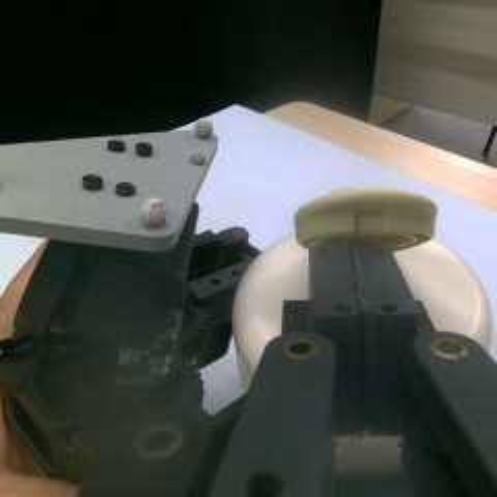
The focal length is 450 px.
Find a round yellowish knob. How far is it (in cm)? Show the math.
Pixel: (382, 216)
Endpoints: (297, 217), (433, 220)
Span in the image = √((433 - 297)² + (220 - 217)²) = 136 px
Real span ≈ 3.1 cm
Depth = focal length · real span / span in the image = 450 · 3.1 / 136 = 10.3 cm
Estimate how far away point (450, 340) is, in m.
0.071
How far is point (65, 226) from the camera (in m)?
0.085
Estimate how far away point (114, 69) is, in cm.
73.2
